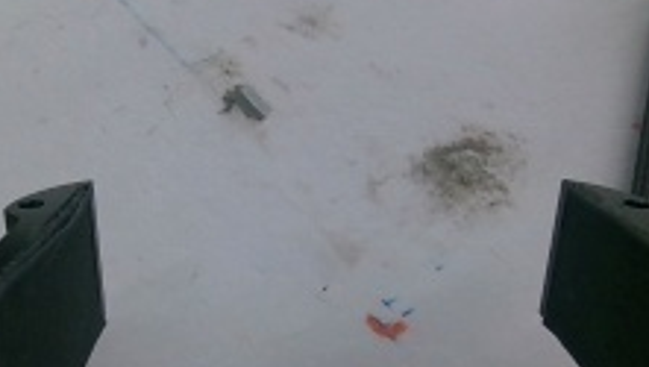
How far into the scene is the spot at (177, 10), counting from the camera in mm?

217 millimetres.

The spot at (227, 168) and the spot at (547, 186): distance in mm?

86 millimetres.

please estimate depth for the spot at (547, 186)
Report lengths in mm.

176 millimetres.

